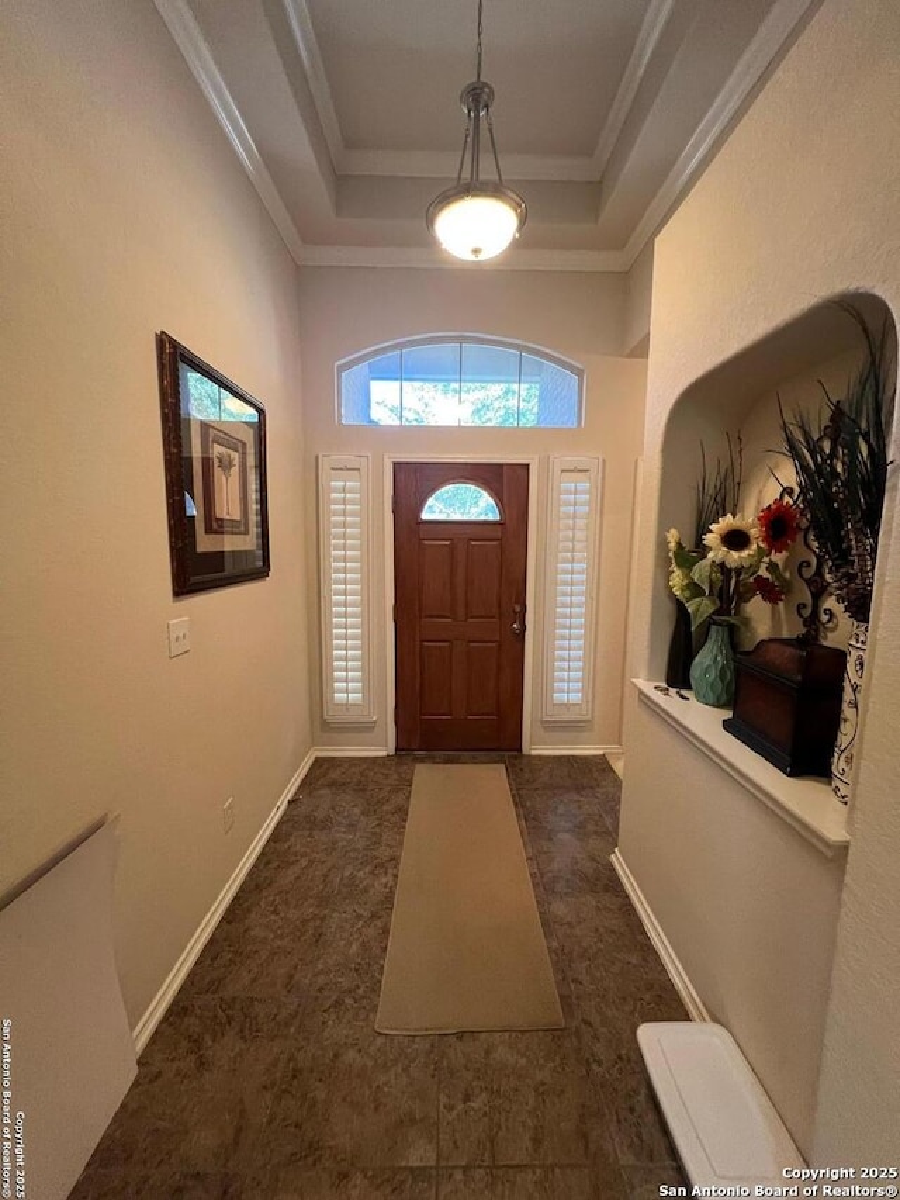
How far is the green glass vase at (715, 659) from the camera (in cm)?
159.3
